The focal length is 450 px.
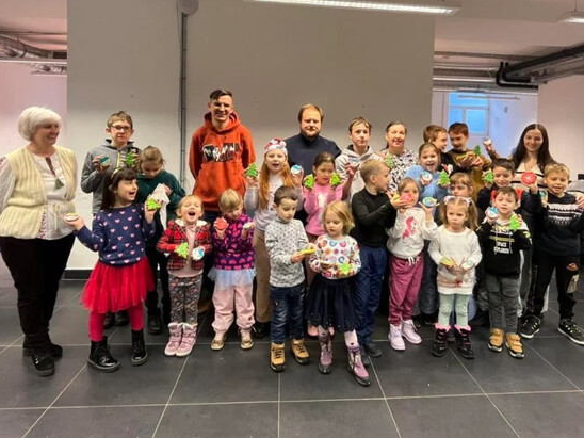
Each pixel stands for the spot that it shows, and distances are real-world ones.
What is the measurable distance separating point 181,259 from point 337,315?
1.07 m

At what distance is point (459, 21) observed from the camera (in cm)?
559

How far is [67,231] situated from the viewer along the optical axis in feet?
9.15

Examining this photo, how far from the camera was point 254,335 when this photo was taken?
3317 millimetres

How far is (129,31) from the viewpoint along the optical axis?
15.0 ft

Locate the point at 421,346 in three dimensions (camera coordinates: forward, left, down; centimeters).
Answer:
(315, -92, 91)

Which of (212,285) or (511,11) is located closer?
(212,285)

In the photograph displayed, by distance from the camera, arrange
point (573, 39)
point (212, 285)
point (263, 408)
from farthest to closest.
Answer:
point (573, 39) → point (212, 285) → point (263, 408)

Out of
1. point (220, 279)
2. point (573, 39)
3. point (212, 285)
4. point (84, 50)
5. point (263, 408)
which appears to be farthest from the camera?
point (573, 39)

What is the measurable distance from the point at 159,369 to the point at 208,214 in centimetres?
109

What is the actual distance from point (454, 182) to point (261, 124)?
2.42m

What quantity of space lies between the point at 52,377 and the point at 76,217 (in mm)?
979

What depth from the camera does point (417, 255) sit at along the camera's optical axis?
3044mm

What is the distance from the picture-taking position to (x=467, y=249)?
9.69 ft

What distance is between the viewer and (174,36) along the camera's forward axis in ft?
15.2

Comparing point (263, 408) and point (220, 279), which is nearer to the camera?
point (263, 408)

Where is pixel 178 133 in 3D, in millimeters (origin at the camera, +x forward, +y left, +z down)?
(4715, 1162, -876)

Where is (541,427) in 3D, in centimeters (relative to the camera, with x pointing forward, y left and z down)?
(221, -126, 106)

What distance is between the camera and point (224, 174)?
3.29m

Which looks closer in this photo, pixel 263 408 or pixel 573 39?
pixel 263 408

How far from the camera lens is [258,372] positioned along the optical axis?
280cm

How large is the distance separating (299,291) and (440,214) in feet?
3.72

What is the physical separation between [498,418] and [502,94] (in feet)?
34.1
